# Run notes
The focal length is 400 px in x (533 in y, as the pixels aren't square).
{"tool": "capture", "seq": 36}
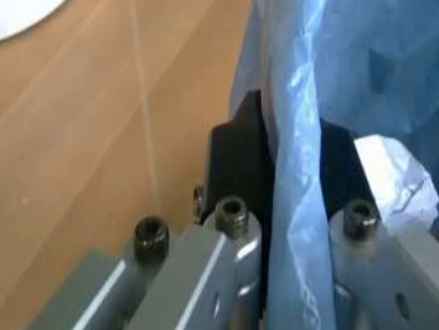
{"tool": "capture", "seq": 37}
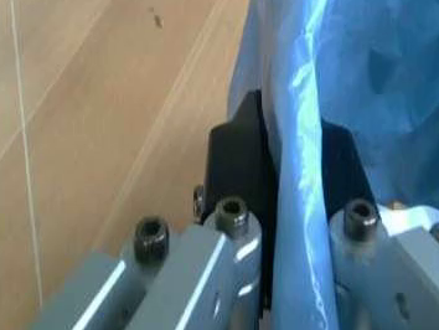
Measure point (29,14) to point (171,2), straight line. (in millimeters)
200 millimeters.
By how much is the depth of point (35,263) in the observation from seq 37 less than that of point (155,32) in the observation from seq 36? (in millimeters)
164 millimeters.
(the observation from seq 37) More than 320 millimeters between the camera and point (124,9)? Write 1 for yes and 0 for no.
1
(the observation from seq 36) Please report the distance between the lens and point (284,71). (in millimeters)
95 millimeters.
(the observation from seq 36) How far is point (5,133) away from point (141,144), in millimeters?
178 millimeters.
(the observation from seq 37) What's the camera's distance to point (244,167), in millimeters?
101 millimeters.
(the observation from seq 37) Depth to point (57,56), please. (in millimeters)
541 millimeters.
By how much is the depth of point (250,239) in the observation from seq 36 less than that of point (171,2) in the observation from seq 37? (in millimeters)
496 millimeters.
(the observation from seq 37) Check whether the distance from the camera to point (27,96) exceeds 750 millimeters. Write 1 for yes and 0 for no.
0
